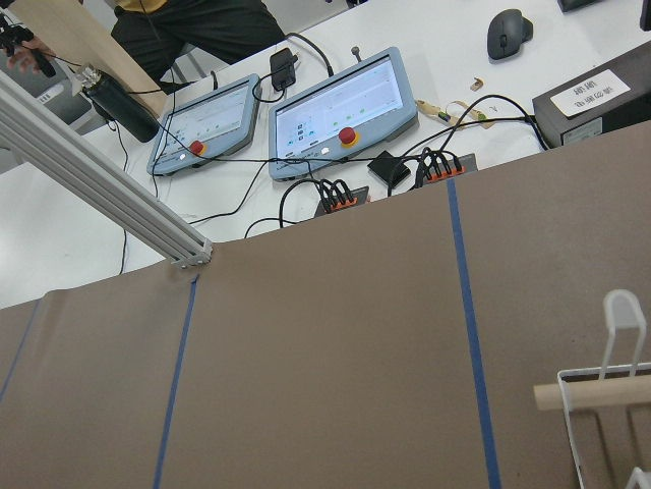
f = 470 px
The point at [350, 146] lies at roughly 82.7 cm from the camera.
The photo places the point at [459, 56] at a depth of 86.3 cm.
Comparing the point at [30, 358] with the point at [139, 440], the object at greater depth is the point at [30, 358].
